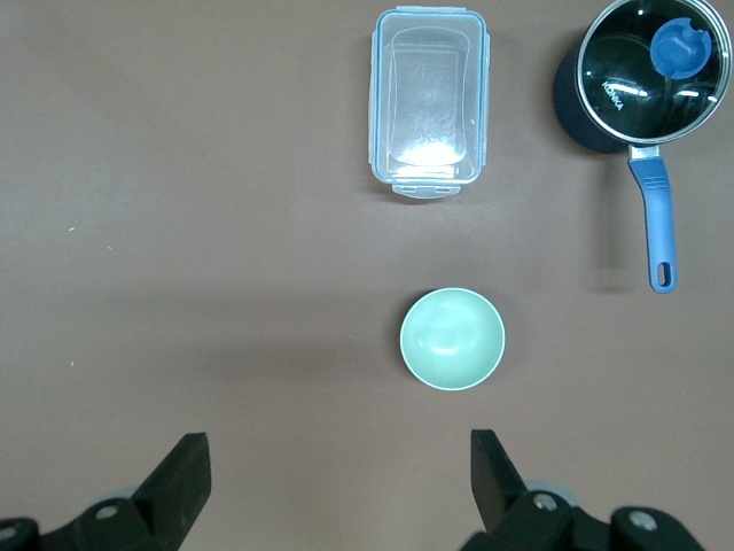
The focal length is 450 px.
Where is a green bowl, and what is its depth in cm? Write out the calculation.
Pixel: (452, 340)
Edge pixels: (399, 339), (505, 339)
Size in pixels = 505 − 399 = 106 px
Actual size ≈ 13.8 cm
Distance = focal length × actual size / size in pixels = 450 × 13.8 / 106 = 58.6 cm
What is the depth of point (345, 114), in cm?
59.6
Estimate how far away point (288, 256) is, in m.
0.614
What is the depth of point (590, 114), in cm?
52.8
